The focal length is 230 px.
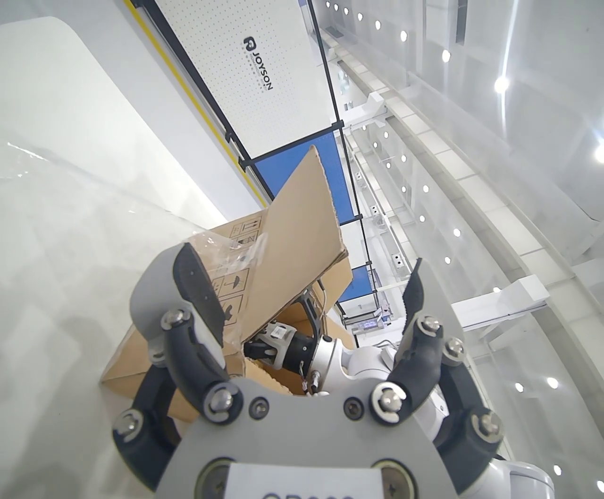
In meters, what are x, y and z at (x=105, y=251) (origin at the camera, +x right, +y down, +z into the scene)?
(-0.238, 0.002, 0.253)

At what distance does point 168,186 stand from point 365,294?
509.9 cm

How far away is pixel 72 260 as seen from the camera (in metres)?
0.217

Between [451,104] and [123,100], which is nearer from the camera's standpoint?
[123,100]

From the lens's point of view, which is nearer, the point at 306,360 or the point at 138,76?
the point at 306,360

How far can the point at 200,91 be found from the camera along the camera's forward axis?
6.388 ft

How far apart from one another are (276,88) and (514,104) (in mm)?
5679

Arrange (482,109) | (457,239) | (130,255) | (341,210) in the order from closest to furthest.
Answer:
(130,255) < (341,210) < (482,109) < (457,239)

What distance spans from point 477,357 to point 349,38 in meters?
12.552

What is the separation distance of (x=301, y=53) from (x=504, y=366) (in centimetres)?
830.0

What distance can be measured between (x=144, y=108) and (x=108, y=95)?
127.1cm

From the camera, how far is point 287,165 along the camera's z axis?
254.6cm

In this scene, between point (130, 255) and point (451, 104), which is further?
point (451, 104)

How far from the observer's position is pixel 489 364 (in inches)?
238.07

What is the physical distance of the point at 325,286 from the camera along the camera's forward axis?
502mm

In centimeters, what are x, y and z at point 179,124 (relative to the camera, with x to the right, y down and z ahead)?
(-91.2, -87.9, 154.3)

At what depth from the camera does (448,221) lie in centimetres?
706.8

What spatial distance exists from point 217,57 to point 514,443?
8997 millimetres

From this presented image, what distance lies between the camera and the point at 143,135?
36.1cm

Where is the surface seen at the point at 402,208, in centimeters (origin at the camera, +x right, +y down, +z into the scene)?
(342.8, -148.0, 816.5)

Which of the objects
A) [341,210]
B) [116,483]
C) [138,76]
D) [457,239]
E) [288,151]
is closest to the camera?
[116,483]

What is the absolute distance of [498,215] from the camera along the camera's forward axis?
545.6 centimetres

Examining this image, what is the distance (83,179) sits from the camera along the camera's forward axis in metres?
0.248
